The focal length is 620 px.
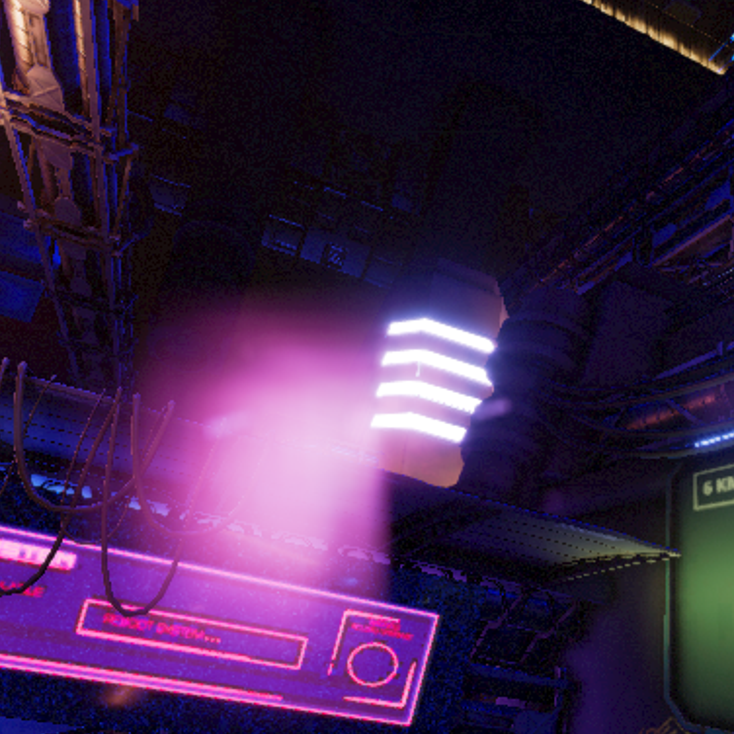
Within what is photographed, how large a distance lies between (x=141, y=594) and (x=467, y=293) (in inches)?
1551

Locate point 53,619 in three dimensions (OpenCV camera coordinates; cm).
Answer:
(-604, 492, 1183)

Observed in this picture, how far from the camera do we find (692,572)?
12.6 metres

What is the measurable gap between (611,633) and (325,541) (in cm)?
772

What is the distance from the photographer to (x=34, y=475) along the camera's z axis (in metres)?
12.2

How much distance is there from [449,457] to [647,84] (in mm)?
52978

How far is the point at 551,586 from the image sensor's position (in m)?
14.9

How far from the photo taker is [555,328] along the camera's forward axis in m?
20.3

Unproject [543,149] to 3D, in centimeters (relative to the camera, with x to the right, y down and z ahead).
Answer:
(2107, -2546, 7606)

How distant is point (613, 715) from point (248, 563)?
943 centimetres

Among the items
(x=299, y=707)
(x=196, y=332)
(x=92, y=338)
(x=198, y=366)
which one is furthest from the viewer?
(x=198, y=366)

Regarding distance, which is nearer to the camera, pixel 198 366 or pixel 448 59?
pixel 198 366

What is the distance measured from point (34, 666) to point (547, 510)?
14.0 metres

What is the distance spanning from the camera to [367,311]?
3160 inches

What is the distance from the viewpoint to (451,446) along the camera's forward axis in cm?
4332

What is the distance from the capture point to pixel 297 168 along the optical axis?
71.4m

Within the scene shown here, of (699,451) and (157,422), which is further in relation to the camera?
(699,451)

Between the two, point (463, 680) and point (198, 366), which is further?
point (198, 366)

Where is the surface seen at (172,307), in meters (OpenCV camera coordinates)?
(-15.92, -4.67, 52.29)

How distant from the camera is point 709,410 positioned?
15.1 metres

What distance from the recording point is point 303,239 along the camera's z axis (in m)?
74.9

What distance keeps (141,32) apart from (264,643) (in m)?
76.0

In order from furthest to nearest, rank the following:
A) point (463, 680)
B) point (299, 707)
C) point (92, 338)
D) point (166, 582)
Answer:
point (92, 338)
point (463, 680)
point (299, 707)
point (166, 582)
